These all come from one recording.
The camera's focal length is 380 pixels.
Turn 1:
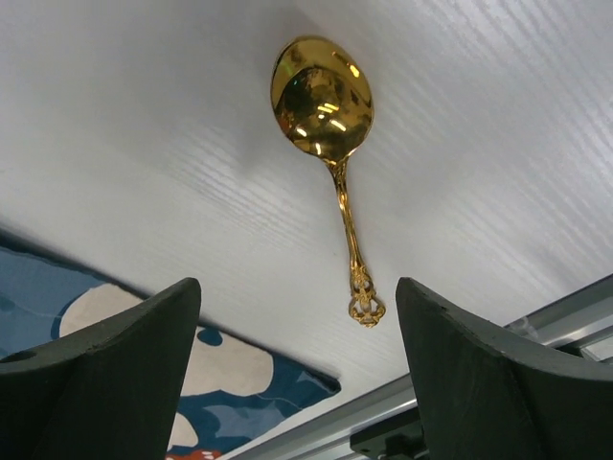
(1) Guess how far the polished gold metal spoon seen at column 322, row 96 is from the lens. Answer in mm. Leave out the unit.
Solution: 119
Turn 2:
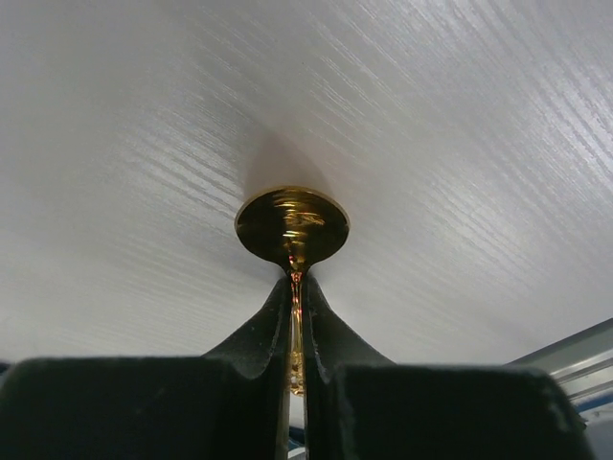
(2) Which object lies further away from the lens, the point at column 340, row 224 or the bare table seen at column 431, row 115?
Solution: point at column 340, row 224
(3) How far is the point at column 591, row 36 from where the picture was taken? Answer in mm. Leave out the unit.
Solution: 90
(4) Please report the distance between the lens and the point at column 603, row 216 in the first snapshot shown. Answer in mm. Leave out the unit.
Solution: 165
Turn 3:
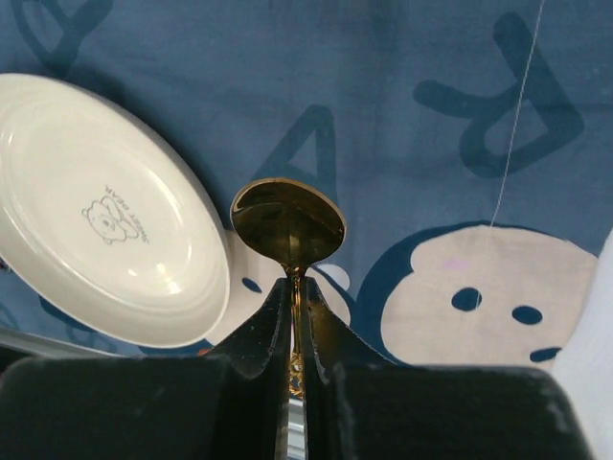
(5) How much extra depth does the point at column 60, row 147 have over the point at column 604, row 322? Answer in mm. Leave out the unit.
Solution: 35
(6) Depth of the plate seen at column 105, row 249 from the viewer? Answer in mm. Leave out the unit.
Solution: 274
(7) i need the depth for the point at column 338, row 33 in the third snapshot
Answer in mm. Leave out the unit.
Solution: 156
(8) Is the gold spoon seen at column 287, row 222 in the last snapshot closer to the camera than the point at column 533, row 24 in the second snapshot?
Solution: No
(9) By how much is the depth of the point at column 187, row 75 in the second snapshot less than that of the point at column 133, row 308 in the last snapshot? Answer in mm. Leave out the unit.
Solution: 207
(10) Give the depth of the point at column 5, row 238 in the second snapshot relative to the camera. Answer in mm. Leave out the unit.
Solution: 126
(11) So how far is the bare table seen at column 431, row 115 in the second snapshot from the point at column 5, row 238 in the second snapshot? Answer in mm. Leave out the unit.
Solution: 143
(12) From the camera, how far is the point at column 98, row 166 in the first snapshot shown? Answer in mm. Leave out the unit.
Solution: 165
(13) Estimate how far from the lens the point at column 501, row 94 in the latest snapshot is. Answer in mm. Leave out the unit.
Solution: 150
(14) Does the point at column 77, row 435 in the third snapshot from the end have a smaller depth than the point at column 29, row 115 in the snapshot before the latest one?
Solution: Yes
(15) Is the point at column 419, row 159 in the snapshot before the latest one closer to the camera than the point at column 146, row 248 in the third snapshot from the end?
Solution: Yes
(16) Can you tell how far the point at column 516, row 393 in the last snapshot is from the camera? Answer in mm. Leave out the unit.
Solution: 32
